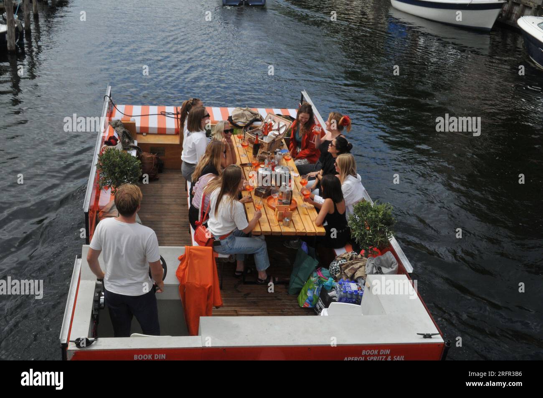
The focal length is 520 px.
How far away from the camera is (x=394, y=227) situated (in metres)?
11.0

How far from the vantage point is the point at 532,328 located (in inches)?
334

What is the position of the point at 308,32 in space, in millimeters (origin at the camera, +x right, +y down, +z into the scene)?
(1900, -8666, 26906)

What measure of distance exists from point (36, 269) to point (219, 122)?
13.2 feet

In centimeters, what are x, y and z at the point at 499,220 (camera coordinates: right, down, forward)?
(507, 47, 1152)

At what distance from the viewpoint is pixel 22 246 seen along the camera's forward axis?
938 centimetres

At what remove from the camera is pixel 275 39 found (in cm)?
2555

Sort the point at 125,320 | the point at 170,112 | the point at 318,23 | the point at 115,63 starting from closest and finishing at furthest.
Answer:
the point at 125,320
the point at 170,112
the point at 115,63
the point at 318,23

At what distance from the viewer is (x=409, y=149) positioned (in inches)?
588

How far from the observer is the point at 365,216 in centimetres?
636

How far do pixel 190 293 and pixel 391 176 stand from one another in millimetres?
8990

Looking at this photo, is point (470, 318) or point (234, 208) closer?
point (234, 208)

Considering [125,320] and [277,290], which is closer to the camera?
[125,320]

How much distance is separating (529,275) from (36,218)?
962 centimetres

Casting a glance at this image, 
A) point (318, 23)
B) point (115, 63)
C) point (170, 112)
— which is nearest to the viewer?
point (170, 112)

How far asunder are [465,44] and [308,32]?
8.26 metres

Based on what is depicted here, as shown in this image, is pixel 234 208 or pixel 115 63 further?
pixel 115 63

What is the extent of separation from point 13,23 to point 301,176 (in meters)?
15.4

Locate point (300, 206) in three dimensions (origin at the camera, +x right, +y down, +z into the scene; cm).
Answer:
(41, 10, 726)

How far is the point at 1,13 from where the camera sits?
2478cm

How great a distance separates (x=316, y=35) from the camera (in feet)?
87.0

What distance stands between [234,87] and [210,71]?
1.89 meters

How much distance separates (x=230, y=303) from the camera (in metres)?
6.62
